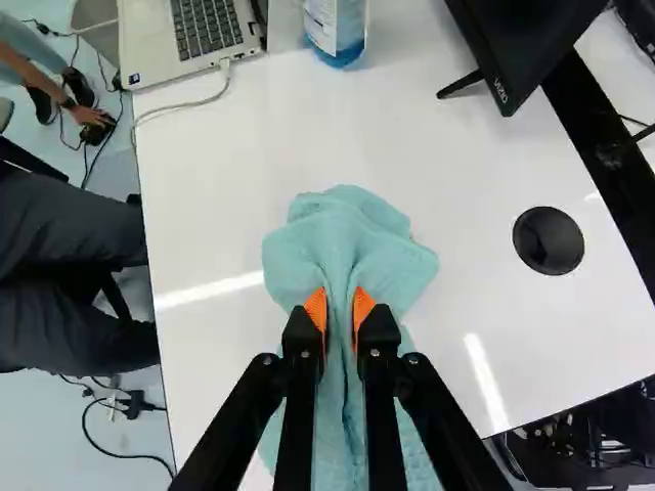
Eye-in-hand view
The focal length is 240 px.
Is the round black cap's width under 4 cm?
no
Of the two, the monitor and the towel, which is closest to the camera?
The towel sits closer.
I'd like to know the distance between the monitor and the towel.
About 28.3 cm apart.
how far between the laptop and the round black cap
About 58.8 cm apart.
